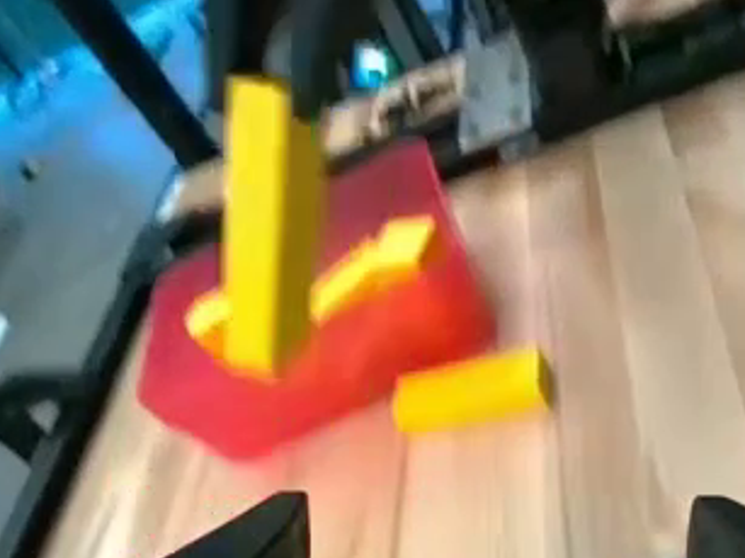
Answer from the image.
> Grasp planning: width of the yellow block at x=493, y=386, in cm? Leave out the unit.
3.2
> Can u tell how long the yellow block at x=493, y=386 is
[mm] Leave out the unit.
78
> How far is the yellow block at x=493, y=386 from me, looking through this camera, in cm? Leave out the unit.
37.0
